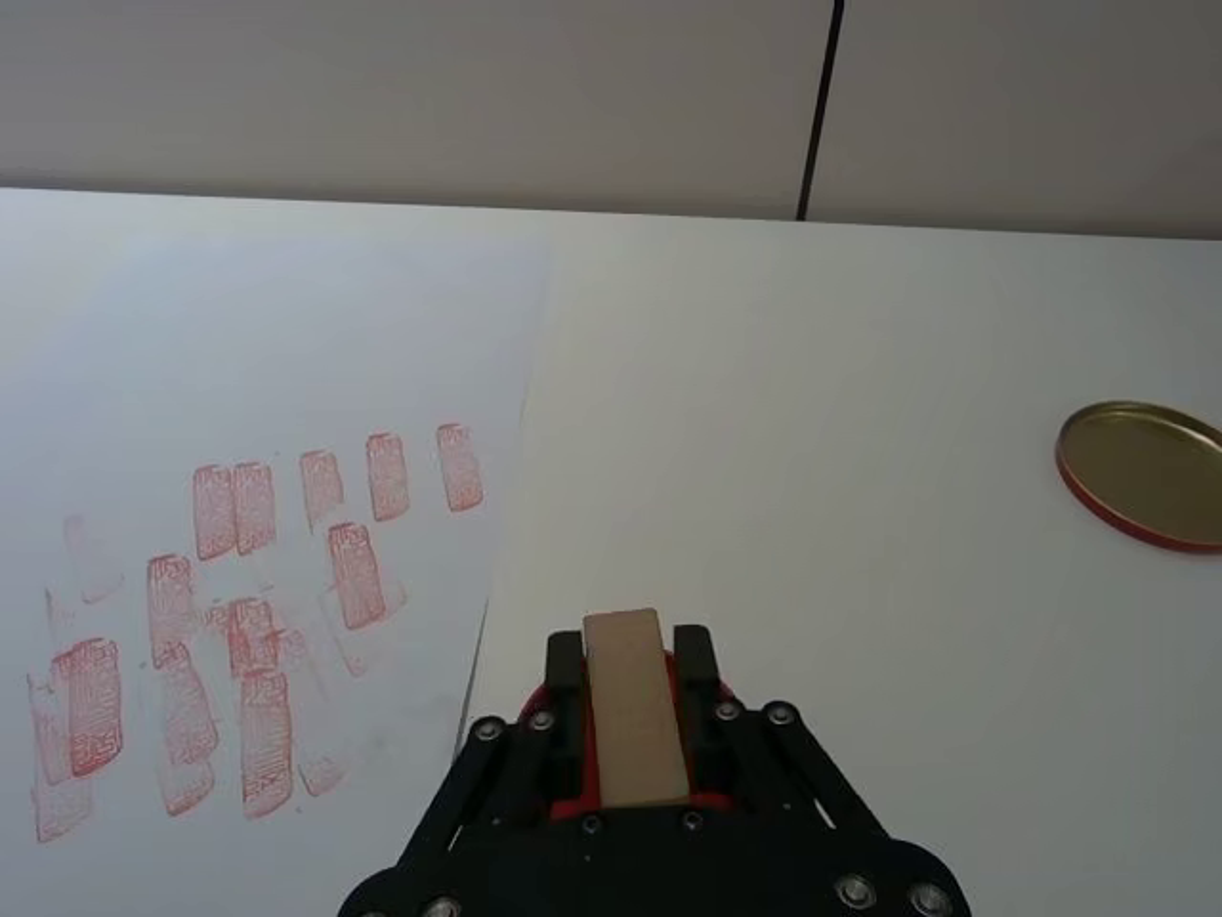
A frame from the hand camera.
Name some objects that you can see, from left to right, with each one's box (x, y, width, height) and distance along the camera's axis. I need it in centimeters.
1. white paper sheet: [0, 241, 548, 676]; 26.0 cm
2. round gold lid: [1056, 401, 166, 151]; 26.6 cm

